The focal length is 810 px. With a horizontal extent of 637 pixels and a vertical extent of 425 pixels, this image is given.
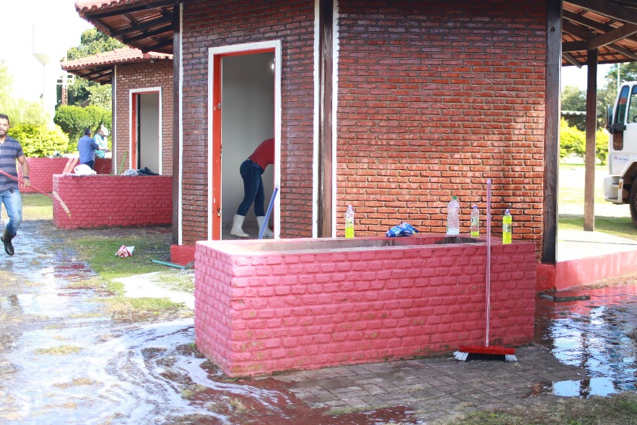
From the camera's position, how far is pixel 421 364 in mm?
6180

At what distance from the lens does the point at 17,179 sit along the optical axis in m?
10.8

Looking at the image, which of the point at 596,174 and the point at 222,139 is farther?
the point at 596,174

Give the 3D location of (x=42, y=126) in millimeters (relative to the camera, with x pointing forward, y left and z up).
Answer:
(33903, 11285, 3513)

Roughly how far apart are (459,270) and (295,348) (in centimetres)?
149

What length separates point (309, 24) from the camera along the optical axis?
9.52m

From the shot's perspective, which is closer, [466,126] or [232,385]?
[232,385]

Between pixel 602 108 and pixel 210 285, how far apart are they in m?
56.5

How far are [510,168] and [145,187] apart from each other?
8519 millimetres

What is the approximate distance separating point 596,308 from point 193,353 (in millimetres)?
4524

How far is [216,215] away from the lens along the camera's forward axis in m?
11.0

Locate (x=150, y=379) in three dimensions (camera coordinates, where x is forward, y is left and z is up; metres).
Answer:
(5.87, 1.19, -1.18)

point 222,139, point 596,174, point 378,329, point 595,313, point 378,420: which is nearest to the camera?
point 378,420

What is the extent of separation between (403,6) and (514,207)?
2.71 metres

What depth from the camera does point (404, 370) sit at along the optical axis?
6014 millimetres

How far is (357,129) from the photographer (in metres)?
9.45

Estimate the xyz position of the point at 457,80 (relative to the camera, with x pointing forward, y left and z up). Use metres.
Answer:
(9.39, -1.63, 1.55)

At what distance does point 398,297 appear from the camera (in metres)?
6.24

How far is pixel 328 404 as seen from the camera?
522 centimetres

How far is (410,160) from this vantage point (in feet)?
31.0

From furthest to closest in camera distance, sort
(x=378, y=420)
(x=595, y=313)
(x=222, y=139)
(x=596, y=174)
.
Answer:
(x=596, y=174) > (x=222, y=139) > (x=595, y=313) > (x=378, y=420)

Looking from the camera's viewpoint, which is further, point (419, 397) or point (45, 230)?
point (45, 230)

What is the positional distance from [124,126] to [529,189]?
14.7 m
